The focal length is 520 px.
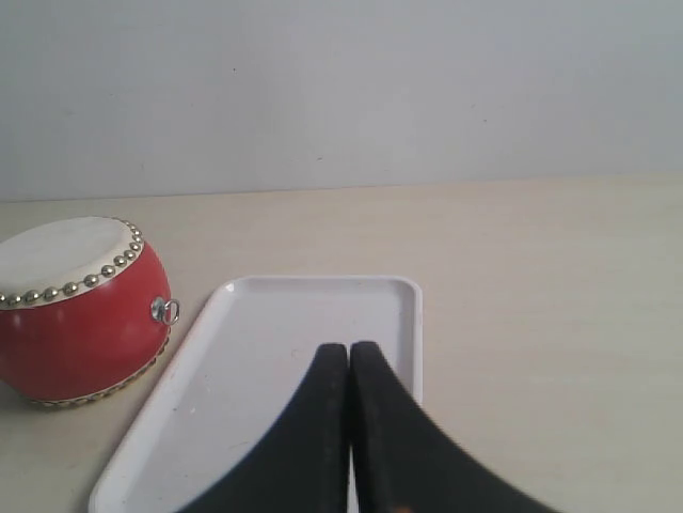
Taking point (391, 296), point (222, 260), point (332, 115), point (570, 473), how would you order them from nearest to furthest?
point (570, 473)
point (391, 296)
point (222, 260)
point (332, 115)

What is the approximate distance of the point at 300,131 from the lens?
64.9cm

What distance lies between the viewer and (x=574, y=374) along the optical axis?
0.376 m

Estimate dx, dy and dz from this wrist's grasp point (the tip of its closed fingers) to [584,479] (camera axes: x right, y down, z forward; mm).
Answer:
(139, 109, 186)

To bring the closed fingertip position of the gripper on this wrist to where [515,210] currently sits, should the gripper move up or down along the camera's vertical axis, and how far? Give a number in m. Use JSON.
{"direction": "up", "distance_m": 0.058}

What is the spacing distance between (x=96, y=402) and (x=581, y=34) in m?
0.573

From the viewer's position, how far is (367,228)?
589 mm

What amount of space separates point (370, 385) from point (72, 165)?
71.1 cm

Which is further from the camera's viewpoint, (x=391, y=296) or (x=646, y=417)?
(x=391, y=296)

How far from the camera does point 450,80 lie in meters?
0.600

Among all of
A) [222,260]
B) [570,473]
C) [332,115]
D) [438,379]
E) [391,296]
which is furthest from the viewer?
[332,115]

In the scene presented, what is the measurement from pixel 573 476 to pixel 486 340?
0.399ft

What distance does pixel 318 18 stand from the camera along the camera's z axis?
1.874 ft

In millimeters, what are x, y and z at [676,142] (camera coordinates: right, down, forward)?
(396, -104, 625)

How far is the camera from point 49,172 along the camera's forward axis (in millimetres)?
706

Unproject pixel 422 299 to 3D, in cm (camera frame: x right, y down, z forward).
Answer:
(7.1, 5.9, 45.6)

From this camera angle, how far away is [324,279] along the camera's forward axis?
0.494 metres

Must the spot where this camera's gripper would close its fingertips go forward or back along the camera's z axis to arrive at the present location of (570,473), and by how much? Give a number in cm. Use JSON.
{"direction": "forward", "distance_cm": 18.9}

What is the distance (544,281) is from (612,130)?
257mm

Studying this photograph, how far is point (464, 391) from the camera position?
369 mm

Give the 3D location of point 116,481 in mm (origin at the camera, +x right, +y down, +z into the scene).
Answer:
(-136, 152, 323)

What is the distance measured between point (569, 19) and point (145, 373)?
1.742ft

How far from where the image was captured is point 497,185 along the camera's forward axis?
0.659 metres

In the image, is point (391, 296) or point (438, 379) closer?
point (438, 379)

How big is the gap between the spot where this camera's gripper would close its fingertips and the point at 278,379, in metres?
0.286

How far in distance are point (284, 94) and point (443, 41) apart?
0.623ft

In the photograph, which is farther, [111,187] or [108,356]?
[111,187]
